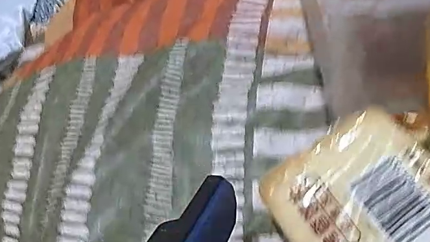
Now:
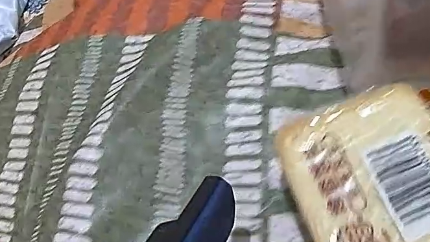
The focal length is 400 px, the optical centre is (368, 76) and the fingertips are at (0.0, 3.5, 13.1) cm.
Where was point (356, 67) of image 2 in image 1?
[338, 87]
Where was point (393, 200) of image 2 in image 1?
[385, 225]
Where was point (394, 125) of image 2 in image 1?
[372, 150]
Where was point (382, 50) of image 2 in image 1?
[363, 71]
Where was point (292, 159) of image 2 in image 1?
[279, 203]
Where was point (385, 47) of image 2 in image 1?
[366, 68]
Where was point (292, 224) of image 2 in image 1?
out of view
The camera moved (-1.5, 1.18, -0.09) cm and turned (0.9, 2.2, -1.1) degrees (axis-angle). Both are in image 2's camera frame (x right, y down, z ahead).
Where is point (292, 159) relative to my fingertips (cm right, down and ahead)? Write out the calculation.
Match in image 1: (279, 203)
Lens distortion: too large to triangulate
Estimated depth: about 12.3 cm
Right of the camera = (x - centre x) * depth / focal length = (292 - 368) * 12.3 / 400 = -2.3 cm
Down from the camera = (y - centre y) * depth / focal length = (159 - 76) * 12.3 / 400 = 2.6 cm
From the fingertips = (right, down, depth) - fingertips = (-2.3, 2.6, 12.3) - (0.0, 3.5, 13.1) = (-2.3, -0.9, -0.8) cm
Between the fingers? maybe
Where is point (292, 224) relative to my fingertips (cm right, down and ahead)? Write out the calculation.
Match in image 1: out of view, so can't triangulate
Estimated depth: about 14.3 cm
Right of the camera: about -2.9 cm
Down from the camera: about 5.6 cm
From the fingertips = (right, down, depth) - fingertips = (-2.9, 5.6, 14.3) - (0.0, 3.5, 13.1) = (-2.9, 2.1, 1.2) cm
Between the fingers? no
